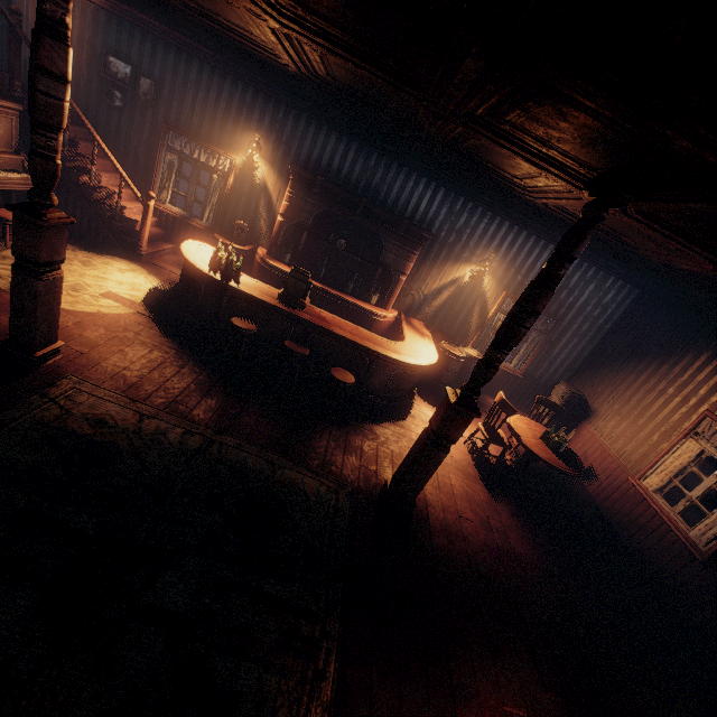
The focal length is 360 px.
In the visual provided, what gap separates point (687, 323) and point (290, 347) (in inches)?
287

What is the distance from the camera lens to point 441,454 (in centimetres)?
401

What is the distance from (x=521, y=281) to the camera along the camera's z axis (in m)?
8.12

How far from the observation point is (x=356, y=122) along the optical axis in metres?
6.34

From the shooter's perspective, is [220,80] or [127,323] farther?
[220,80]

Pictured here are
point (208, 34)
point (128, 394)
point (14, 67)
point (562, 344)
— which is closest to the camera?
point (128, 394)

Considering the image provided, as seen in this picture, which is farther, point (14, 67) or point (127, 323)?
point (14, 67)

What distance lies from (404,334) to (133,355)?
466 cm

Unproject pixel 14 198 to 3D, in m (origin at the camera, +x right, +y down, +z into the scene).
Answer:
(-6.01, -2.79, 6.26)

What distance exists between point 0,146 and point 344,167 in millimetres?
5713

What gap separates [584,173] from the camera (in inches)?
118

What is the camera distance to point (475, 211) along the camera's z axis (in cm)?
758

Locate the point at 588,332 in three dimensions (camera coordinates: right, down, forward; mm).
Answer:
(5459, -624, 8500)

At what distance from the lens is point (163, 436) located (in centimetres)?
380

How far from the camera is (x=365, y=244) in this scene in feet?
26.1

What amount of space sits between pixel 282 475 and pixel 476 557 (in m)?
2.54

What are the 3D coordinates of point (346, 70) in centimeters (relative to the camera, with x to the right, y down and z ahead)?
(-11, -282, 350)

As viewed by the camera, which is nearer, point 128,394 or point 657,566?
point 128,394

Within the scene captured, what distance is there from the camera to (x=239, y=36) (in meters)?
4.38

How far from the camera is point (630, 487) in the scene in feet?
20.9

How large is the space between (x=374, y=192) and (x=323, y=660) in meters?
7.57

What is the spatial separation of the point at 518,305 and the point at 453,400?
3.72 ft

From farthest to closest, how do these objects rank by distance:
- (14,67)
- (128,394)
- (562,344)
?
(562,344), (14,67), (128,394)
